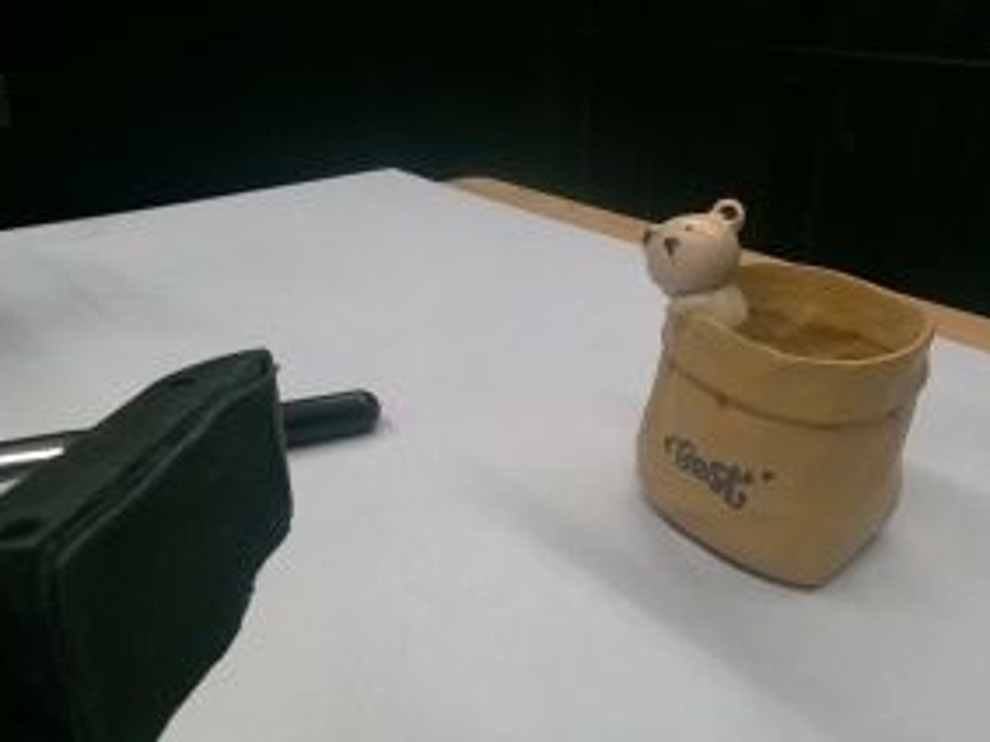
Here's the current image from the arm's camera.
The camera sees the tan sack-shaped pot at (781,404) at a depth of 20.4cm.
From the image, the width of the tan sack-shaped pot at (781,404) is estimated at 7.5cm.
